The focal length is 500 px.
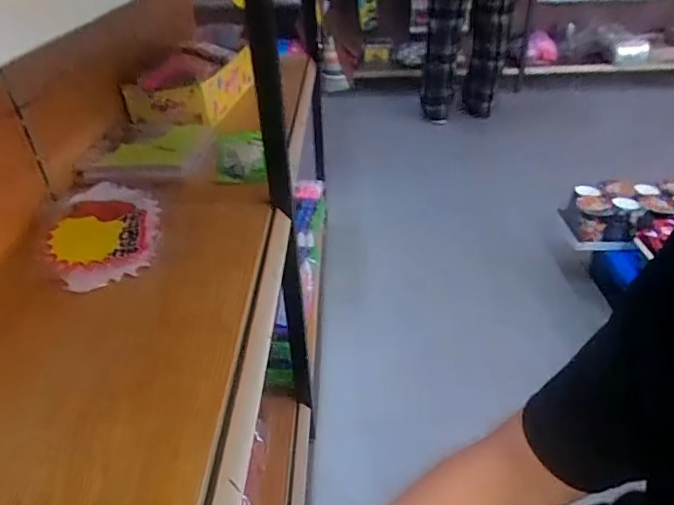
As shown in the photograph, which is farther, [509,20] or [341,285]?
[509,20]

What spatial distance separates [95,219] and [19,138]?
14.4 centimetres

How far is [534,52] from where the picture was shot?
2398 millimetres

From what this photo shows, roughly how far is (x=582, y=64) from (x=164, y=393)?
8.763 ft

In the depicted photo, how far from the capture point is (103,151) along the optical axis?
815 millimetres

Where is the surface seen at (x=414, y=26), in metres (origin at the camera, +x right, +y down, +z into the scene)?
(0.387, -1.132, 2.500)

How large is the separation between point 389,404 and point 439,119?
1307mm

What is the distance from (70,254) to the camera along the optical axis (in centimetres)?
60.9

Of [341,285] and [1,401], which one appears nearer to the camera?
[1,401]

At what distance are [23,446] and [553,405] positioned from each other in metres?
0.421

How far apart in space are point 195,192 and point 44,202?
20.1 cm

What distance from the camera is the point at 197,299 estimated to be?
0.545 m

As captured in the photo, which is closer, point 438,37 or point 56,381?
point 56,381

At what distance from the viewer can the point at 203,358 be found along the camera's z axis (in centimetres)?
49.1

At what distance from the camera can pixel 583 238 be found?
135.1 centimetres

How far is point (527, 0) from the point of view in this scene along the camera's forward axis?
7.207ft

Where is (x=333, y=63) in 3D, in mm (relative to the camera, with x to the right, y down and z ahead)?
(-9, -516, 1370)

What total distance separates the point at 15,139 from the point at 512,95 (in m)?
2.320

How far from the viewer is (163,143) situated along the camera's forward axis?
84.0cm

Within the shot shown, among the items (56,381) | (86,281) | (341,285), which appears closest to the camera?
(56,381)

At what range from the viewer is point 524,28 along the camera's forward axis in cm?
227.3

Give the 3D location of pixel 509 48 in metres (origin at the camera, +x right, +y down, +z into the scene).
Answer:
(0.793, -0.942, 2.287)

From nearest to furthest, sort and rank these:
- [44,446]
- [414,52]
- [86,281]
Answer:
1. [44,446]
2. [86,281]
3. [414,52]
